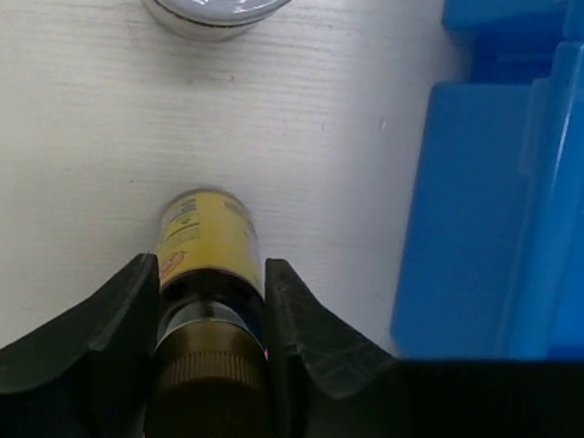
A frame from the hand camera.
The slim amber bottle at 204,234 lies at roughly 18 cm from the camera.
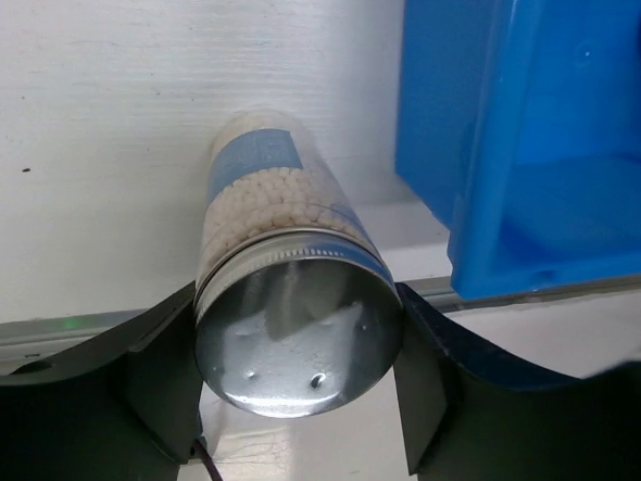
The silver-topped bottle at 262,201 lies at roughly 13 cm from the camera.
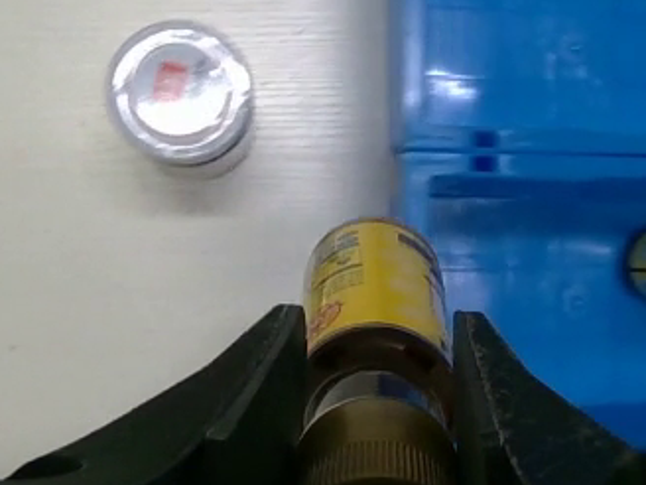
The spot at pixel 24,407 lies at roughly 43 cm from the camera.
